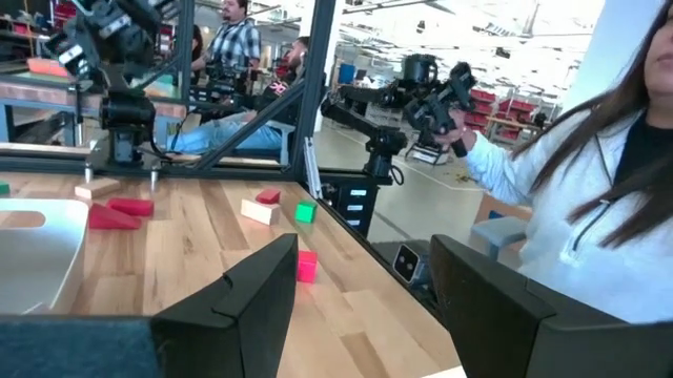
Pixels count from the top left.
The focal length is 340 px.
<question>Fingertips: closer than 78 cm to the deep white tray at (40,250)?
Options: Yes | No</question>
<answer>Yes</answer>
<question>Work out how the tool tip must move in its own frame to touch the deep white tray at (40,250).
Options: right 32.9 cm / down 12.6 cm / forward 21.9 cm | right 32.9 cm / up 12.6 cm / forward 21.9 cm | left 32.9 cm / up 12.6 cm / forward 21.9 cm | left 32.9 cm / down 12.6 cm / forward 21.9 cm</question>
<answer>left 32.9 cm / down 12.6 cm / forward 21.9 cm</answer>
